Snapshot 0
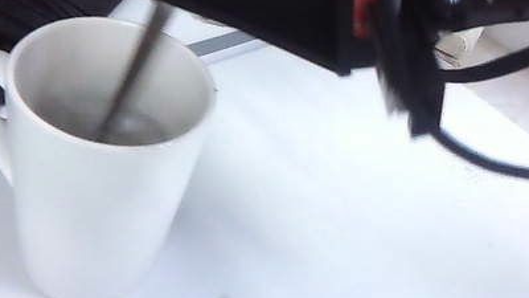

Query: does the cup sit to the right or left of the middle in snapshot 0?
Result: Left.
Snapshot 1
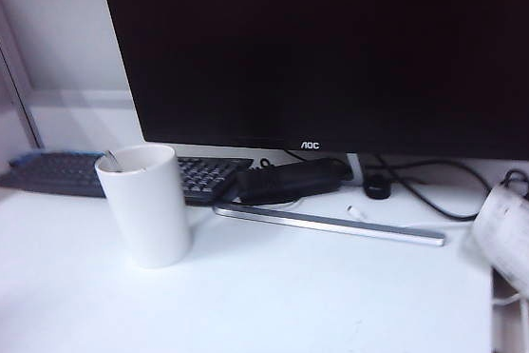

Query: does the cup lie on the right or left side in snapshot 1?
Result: Left.
